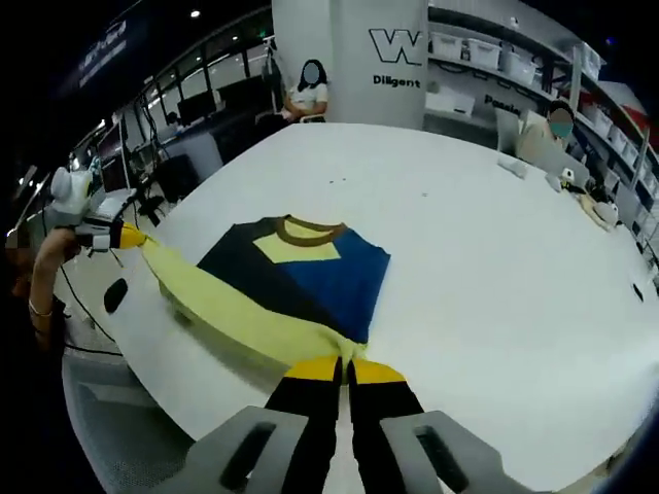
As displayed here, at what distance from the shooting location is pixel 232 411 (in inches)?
7.84

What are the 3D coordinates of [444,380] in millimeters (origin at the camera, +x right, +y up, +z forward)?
(128, -152, 217)

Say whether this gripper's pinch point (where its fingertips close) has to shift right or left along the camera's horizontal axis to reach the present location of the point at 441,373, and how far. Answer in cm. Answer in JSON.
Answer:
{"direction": "right", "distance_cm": 11.4}

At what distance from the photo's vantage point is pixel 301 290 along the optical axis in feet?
1.025

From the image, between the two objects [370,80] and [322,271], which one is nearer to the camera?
[322,271]

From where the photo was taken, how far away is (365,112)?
2156mm

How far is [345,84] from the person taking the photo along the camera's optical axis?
1.942 m

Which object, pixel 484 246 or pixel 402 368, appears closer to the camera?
pixel 402 368

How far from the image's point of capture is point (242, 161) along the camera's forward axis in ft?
2.277

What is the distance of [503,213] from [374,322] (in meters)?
0.431

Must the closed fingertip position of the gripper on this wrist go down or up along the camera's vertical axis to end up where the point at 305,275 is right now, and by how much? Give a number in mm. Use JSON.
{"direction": "up", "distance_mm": 29}

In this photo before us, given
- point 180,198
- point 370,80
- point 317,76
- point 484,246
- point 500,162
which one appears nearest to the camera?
point 484,246

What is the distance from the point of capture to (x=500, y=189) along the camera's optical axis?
1.623 ft

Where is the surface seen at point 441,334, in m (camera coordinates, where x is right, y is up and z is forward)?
(0.134, -0.104, 0.258)

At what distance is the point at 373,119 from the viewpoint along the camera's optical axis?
7.204 ft

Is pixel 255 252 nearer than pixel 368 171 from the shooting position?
Yes

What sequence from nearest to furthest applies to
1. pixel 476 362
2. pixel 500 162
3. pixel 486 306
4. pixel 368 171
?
pixel 476 362
pixel 486 306
pixel 368 171
pixel 500 162

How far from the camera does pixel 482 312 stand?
27.1 cm

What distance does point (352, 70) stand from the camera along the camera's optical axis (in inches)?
70.37

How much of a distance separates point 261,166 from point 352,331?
1.987ft

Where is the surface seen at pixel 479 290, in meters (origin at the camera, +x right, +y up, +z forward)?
(0.221, -0.053, 0.296)

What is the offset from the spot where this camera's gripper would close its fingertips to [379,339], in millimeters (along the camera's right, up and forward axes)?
(38, -49, 136)

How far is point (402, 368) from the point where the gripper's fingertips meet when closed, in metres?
0.148

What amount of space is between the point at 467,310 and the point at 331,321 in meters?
0.201

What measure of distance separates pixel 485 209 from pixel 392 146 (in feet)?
1.325

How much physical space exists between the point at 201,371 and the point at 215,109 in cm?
313.4

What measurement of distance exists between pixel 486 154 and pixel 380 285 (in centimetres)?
80.2
